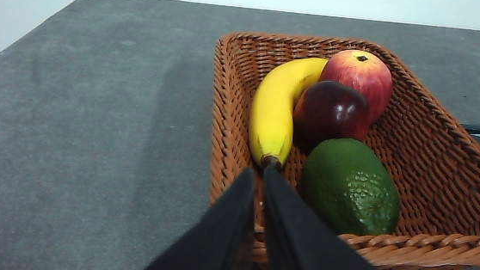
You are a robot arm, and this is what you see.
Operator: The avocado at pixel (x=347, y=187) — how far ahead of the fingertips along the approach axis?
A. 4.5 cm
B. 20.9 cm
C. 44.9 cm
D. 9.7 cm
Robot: D. 9.7 cm
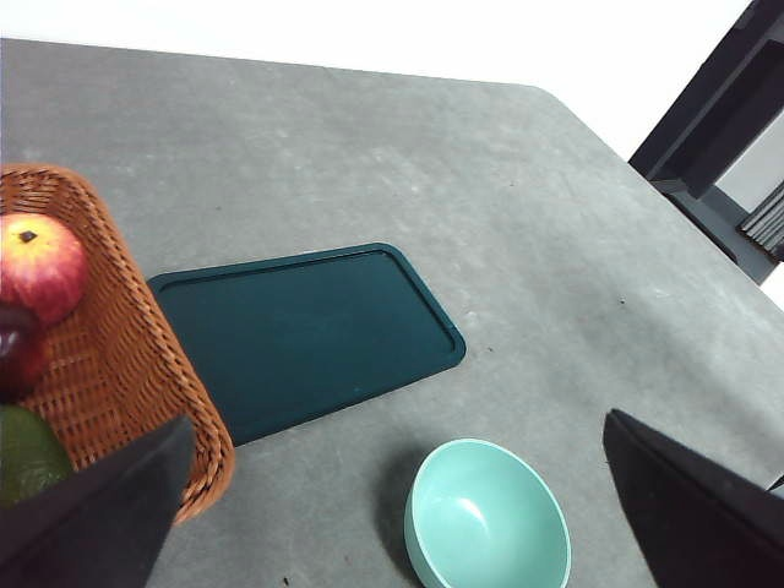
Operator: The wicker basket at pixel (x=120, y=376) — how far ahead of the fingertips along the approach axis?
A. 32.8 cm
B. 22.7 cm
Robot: B. 22.7 cm
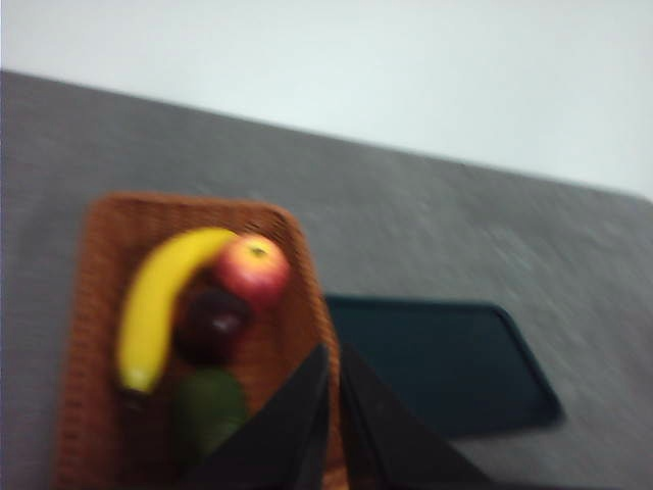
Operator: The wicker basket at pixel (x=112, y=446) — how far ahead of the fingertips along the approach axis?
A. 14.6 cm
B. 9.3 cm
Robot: A. 14.6 cm
